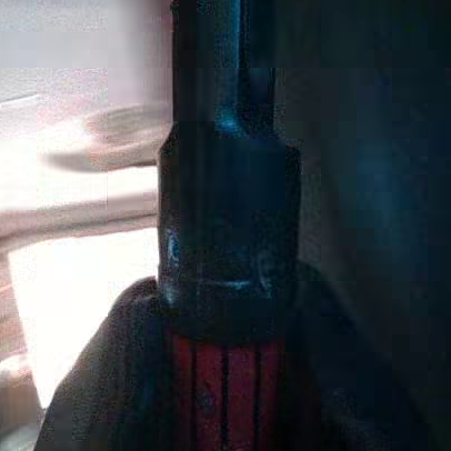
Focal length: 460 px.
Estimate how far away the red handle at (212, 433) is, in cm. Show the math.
True size: about 1.7 cm
Endpoints: (173, 432), (275, 436)
Size in the image = sqrt((275 - 173)^2 + (436 - 432)^2) = 102 px
Depth = focal length * true size / size in the image = 460 * 1.7 / 102 = 7.7 cm
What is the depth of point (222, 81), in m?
0.065
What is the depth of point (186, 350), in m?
0.072
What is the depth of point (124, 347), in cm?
6.8
